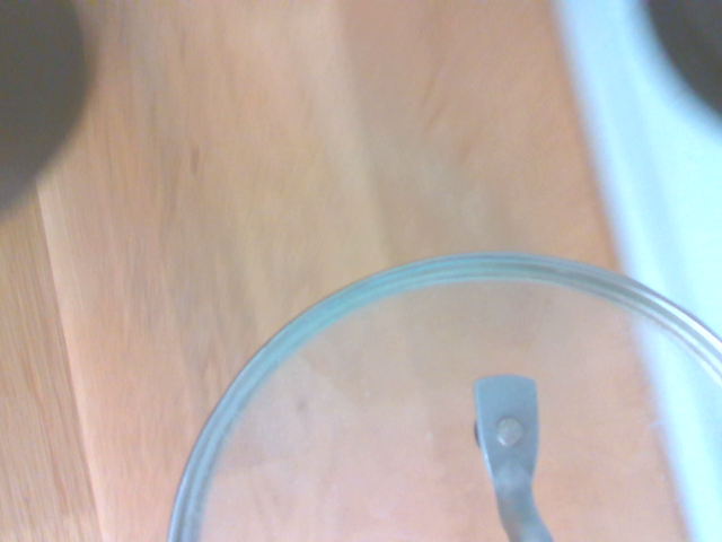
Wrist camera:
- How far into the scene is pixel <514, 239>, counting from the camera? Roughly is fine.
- Estimated at 0.32 metres.
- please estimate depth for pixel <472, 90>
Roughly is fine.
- Maybe 0.33 metres.
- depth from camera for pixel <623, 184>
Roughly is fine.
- Pixel <623, 184> sits about 0.32 metres away.
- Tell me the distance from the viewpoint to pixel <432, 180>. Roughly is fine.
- Around 0.32 metres.
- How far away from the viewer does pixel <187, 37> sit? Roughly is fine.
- Roughly 0.34 metres.
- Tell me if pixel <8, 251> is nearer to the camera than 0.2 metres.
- nope
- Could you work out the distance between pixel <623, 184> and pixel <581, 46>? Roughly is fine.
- ~0.07 metres
